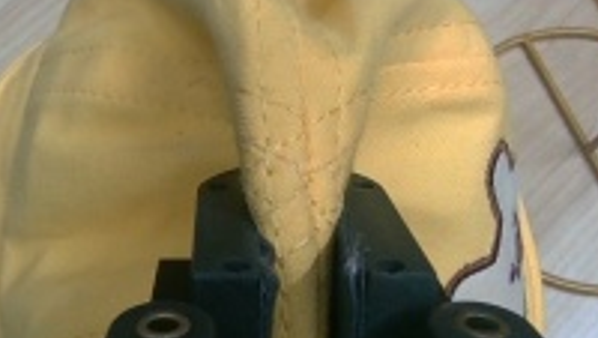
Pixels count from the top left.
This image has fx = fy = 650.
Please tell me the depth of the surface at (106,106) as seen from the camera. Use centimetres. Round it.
I'd say 15 centimetres.
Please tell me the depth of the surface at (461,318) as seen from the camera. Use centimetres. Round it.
I'd say 8 centimetres.
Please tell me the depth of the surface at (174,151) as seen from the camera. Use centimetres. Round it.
I'd say 15 centimetres.
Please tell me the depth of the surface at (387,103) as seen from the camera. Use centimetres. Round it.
I'd say 15 centimetres.
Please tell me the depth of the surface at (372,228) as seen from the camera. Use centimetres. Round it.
I'd say 9 centimetres.
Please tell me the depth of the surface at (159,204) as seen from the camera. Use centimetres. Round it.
I'd say 15 centimetres.
